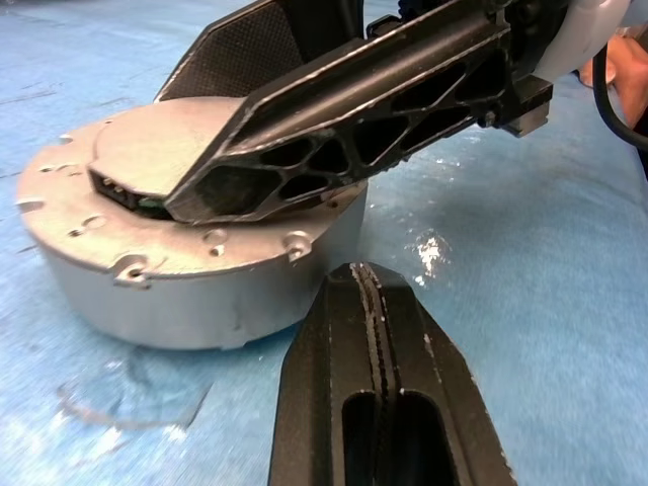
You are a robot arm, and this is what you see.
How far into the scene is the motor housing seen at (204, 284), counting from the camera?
About 8 cm from the camera.
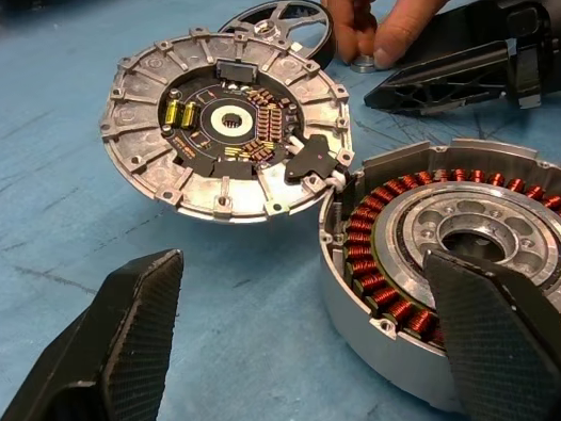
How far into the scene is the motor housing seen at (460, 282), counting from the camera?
About 9 cm from the camera.
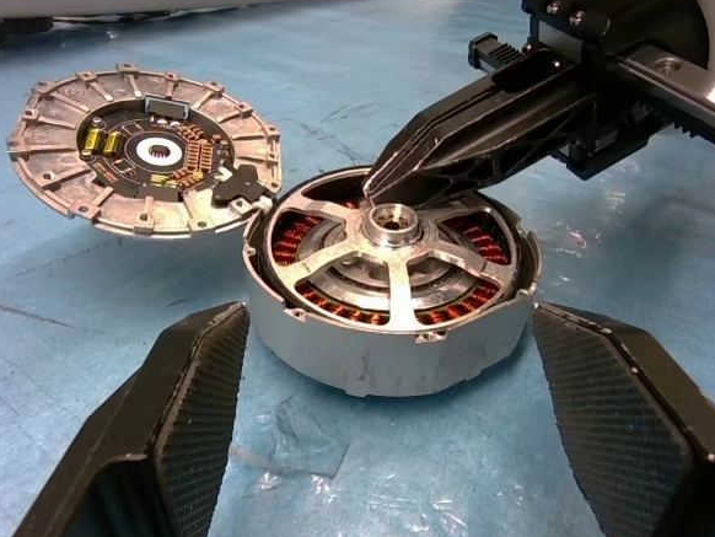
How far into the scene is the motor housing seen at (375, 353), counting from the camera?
About 12 cm from the camera.
